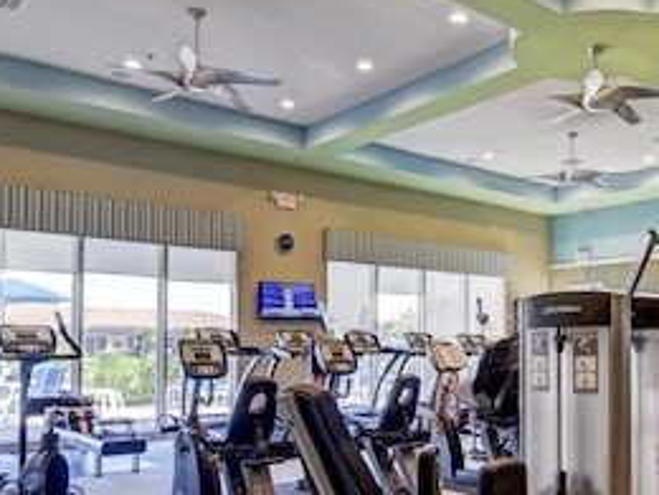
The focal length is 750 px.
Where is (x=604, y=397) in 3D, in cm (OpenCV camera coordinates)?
(121, 65, 311)

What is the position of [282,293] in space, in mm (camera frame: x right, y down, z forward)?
(-579, 668, 10849)

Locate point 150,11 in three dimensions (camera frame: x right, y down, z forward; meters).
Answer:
(-1.43, -1.96, 7.08)

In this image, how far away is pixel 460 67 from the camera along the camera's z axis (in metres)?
7.74

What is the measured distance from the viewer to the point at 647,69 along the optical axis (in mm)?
6846

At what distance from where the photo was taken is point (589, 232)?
1312 centimetres

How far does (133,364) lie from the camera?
10.1 metres

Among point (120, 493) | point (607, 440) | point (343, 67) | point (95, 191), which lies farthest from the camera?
point (95, 191)

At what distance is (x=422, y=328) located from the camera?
12.6m

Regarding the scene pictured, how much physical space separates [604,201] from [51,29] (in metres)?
8.68

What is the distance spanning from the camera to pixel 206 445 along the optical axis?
5.58 m

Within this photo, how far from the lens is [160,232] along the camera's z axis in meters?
10.1

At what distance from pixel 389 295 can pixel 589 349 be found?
8.98 metres

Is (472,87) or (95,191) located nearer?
(472,87)

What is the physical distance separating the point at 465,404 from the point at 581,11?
3.70 m

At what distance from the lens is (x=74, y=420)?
538cm

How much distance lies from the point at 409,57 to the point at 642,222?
6.28 metres

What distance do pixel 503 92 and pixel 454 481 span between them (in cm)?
395

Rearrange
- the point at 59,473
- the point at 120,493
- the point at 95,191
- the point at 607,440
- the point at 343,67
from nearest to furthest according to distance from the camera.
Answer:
the point at 607,440, the point at 59,473, the point at 120,493, the point at 343,67, the point at 95,191

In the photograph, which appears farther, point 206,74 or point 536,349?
point 206,74

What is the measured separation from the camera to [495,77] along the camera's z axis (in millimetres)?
7308

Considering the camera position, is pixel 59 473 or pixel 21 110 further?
pixel 21 110

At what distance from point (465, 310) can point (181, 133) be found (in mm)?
5789
